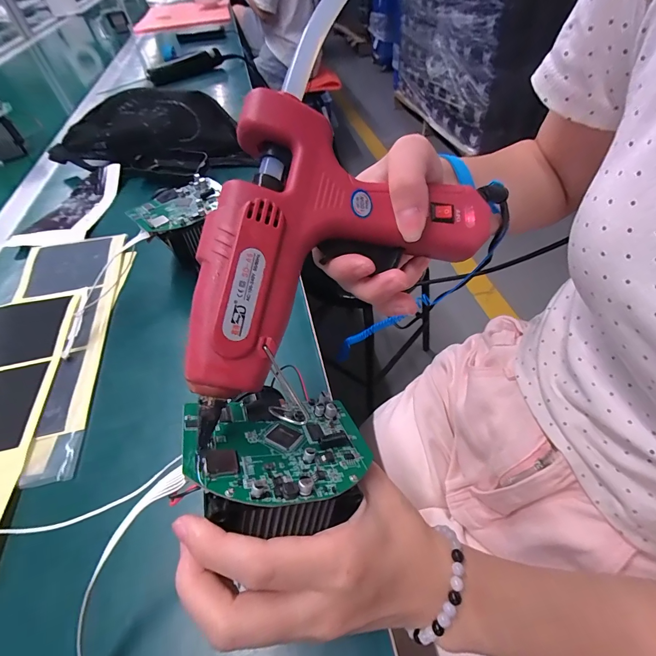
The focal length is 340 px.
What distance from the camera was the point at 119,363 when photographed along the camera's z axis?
0.975 ft

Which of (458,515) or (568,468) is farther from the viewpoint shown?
(458,515)

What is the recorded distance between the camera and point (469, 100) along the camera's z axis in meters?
1.822

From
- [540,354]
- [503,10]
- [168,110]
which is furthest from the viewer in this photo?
[503,10]

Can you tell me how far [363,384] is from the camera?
35.39 inches

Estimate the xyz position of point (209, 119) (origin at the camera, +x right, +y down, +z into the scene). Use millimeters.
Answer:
(-176, -309, 509)

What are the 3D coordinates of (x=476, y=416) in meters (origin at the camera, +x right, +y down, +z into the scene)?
(0.140, 0.083, 0.325)

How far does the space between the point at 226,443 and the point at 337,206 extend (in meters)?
0.127

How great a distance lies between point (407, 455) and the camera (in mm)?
364

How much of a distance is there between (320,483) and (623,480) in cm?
21.9

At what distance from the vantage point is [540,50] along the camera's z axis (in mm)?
1481

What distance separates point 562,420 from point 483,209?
6.76 inches

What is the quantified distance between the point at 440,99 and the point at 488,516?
242.0 centimetres

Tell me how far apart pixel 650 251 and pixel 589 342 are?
0.348 ft

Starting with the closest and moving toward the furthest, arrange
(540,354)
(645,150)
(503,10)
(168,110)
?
(645,150)
(540,354)
(168,110)
(503,10)

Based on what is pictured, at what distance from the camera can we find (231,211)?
0.496 ft

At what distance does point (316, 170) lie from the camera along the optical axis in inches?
6.52

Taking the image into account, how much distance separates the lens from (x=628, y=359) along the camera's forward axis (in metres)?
0.196

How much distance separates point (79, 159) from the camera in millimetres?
512

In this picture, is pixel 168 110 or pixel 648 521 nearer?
pixel 648 521

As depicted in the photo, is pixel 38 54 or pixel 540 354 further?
pixel 38 54

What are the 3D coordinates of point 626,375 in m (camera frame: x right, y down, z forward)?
(0.196, 0.031, 0.225)

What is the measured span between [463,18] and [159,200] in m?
2.091
